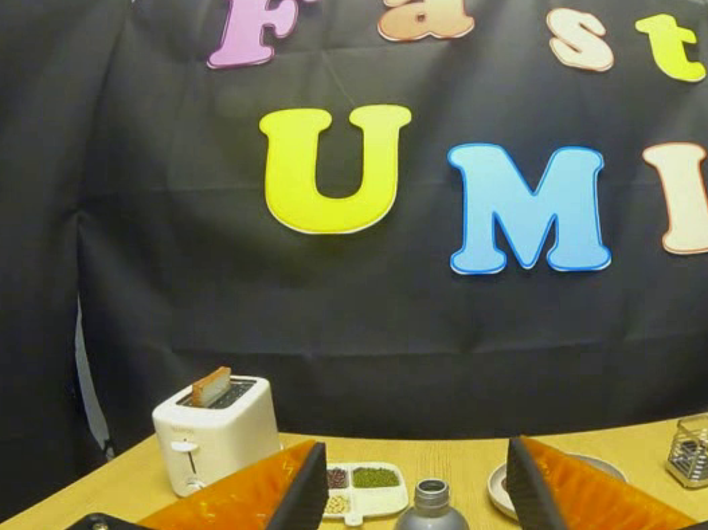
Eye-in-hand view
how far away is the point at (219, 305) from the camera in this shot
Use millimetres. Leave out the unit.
884
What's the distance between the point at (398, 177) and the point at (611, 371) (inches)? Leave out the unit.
25.2
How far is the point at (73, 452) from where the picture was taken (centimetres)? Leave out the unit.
76.6
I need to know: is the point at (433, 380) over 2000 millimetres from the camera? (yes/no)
No
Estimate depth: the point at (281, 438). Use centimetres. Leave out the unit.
80.5
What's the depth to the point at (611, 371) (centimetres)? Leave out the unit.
77.4
